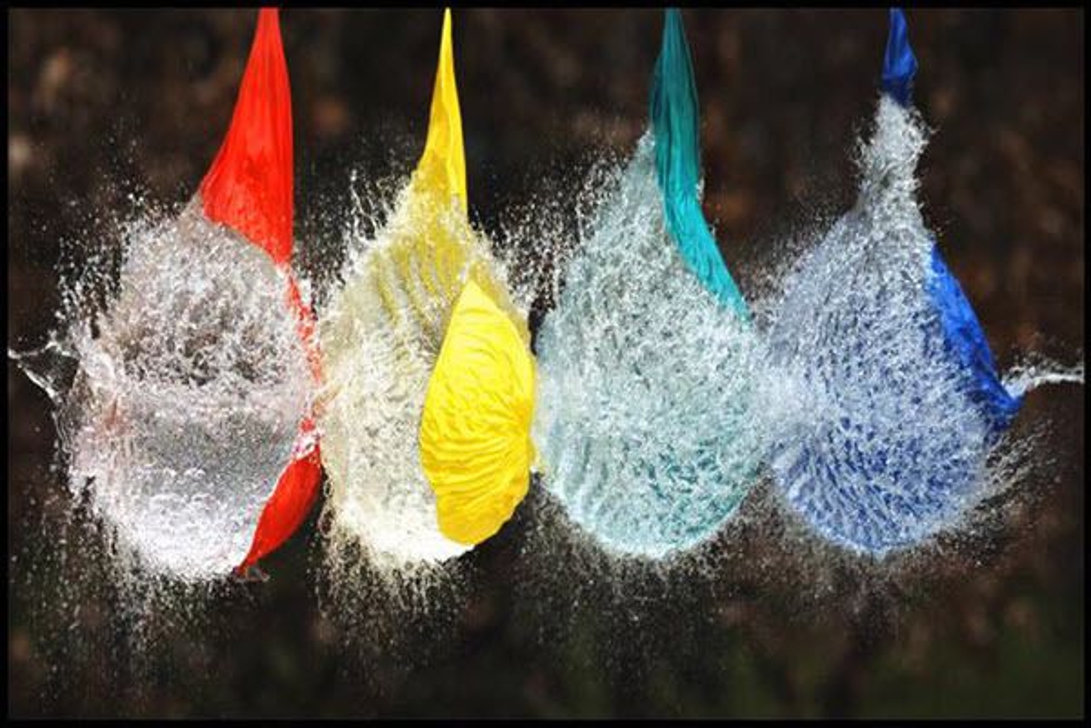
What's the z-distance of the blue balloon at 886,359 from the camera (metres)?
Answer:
~0.82 metres
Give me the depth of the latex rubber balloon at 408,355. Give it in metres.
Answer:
~0.80 metres
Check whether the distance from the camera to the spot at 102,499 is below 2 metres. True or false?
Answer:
true
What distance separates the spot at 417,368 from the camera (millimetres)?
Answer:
~798 millimetres
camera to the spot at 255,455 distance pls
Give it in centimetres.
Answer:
~81 centimetres
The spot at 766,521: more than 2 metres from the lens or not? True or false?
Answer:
false
